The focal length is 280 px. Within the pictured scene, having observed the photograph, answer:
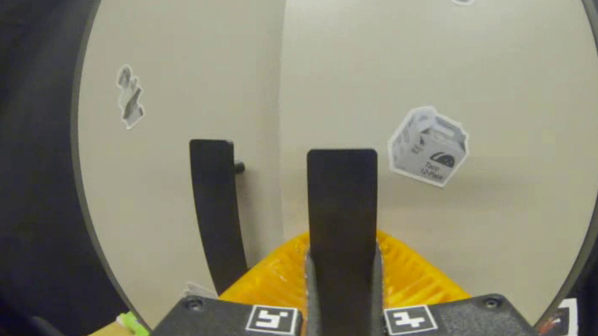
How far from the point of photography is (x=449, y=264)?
16.5 cm

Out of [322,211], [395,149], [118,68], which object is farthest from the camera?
[118,68]

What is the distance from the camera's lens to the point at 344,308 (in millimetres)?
130

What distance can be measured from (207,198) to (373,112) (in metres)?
0.119

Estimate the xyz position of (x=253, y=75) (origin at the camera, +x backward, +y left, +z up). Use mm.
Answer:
(-180, 33, 72)

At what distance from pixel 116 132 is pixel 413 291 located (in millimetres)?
271

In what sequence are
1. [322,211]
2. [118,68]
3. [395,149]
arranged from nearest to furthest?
1. [322,211]
2. [395,149]
3. [118,68]

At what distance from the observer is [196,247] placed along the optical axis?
22.1 cm

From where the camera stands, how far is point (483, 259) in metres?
0.158

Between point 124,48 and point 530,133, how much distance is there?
0.355 metres

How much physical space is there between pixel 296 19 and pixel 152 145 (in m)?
0.163

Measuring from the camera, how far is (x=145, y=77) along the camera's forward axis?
202 mm

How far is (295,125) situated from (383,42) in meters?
0.083

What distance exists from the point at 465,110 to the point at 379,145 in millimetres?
62

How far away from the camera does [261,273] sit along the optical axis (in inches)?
4.31

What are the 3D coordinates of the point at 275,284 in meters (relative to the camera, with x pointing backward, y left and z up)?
(-0.101, 0.011, -0.054)

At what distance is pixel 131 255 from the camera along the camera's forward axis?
0.252m

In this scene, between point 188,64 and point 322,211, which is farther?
point 188,64

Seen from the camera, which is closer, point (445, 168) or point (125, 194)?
point (445, 168)

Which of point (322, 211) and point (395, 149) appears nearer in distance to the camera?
point (322, 211)

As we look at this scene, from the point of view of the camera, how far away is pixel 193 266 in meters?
0.228

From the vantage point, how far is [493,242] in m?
0.155

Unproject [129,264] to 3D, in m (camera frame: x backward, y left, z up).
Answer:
(-0.258, 0.203, -0.136)
